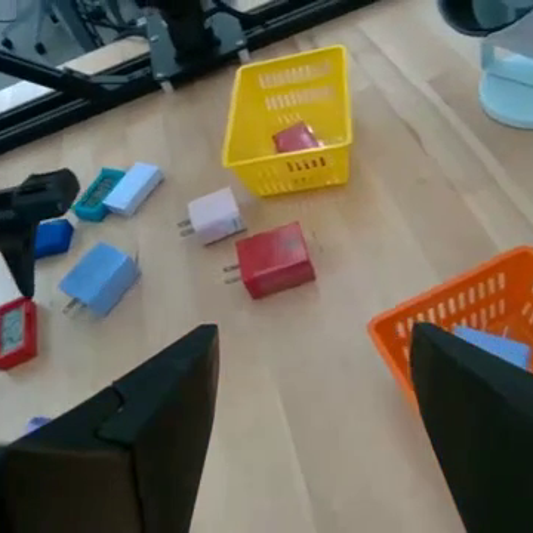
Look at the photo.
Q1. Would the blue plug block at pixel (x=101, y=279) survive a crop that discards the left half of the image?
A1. no

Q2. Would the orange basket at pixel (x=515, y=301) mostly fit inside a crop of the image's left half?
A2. no

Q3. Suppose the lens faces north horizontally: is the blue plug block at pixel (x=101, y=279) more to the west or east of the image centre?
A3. west

